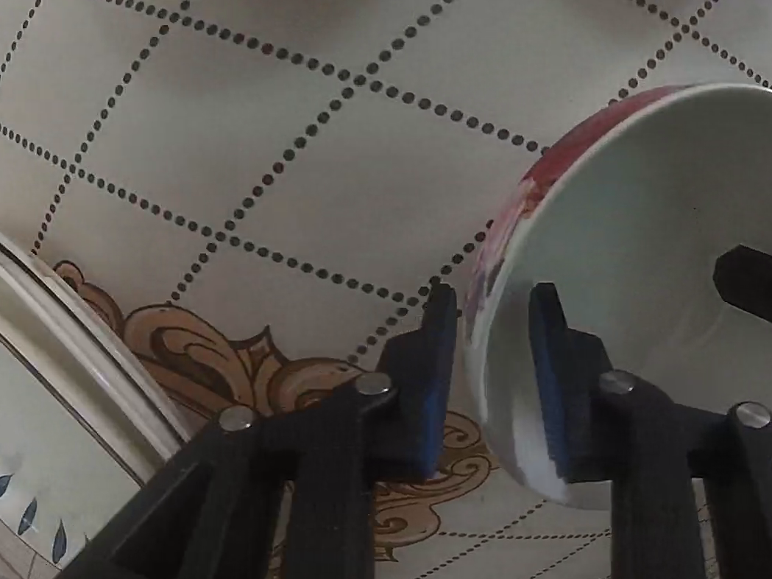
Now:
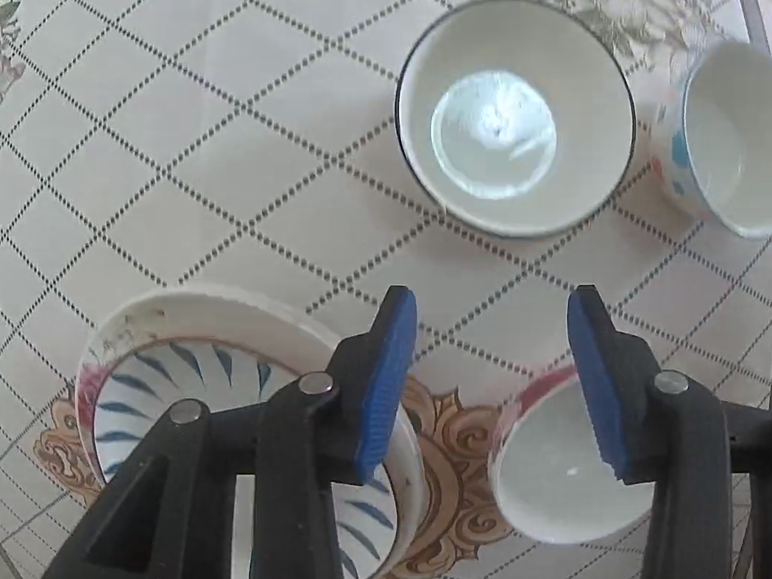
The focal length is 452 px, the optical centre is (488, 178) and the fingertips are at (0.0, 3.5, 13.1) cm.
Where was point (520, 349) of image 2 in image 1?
[362, 251]
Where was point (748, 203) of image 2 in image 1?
out of view
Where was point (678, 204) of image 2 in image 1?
out of view
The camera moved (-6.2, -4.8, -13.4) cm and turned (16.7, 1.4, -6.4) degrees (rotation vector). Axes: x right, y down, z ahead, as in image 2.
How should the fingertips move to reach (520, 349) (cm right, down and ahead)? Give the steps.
Same point in image 1: (362, 251)
Lens distortion: small
Corrected for the turn = (362, 251) rotated by (-16.7, -1.4, 6.4) degrees = (322, 381)
Parallax in x = 322 − 520 = -198 px
Pixels from centre = 322 − 488 = -166 px
Depth = (focal length × move right − pixels from centre × move ahead) ÷ parallax = (452 × (-6.2) − (-166) × (-13.4)) ÷ (-198) = (-2802.4 − 2224.4) ÷ (-198) = -5026.8 ÷ (-198) = 25.4 cm
Right of the camera ≈ 1.9 cm
Down from the camera ≈ 10.2 cm
From the fingertips = (right, down, depth) − fingertips = (1.9, 10.2, 25.4) − (0.0, 3.5, 13.1) = (1.9, 6.7, 12.3) cm
Between the fingers? no
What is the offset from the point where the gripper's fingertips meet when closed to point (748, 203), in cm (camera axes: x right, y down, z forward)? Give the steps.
Same point in image 1: out of view, so can't triangulate
Depth by eye ≈ 27.3 cm
Right of the camera ≈ 17.8 cm
Down from the camera ≈ 1.8 cm
From the fingertips = (right, down, depth) − fingertips = (17.8, 1.8, 27.3) − (0.0, 3.5, 13.1) = (17.8, -1.7, 14.2) cm
Between the fingers? no
